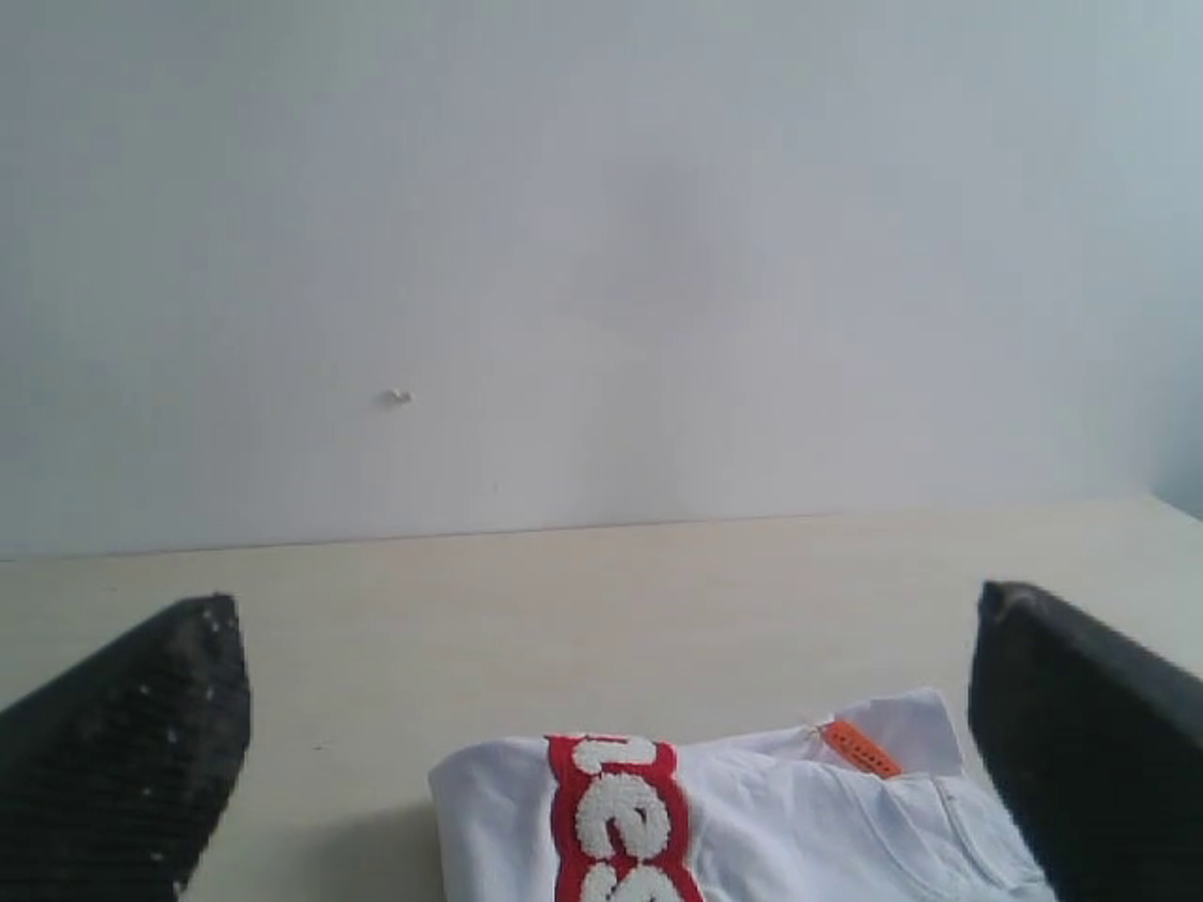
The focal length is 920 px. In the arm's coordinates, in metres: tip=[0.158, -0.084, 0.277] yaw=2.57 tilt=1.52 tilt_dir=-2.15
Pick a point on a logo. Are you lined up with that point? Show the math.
Logo: pixel (621, 808)
Going straight down, the gripper lands: below the picture
Gap right in the picture ~ 0.054 m
Gap up in the picture ~ 0.232 m
Picture right, in the arm's axes = (cos(yaw), sin(yaw)) = (cos(2.57), sin(2.57)) = (-0.841, 0.541)
Picture up, in the arm's axes = (-sin(yaw), cos(yaw)) = (-0.541, -0.841)
Move = gap right * picture right + gap up * picture up = 0.054 * (-0.841, 0.541) + 0.232 * (-0.541, -0.841) = (-0.171, -0.166) m
Target = tip + move = (0.158, -0.084) + (-0.171, -0.166) = (-0.013, -0.250) m
Length of the move = sqrt((-0.171)**2 + (-0.166)**2) = 0.238 m
Lined up (within 0.02 m)? 0.238 >= 0.02, so no
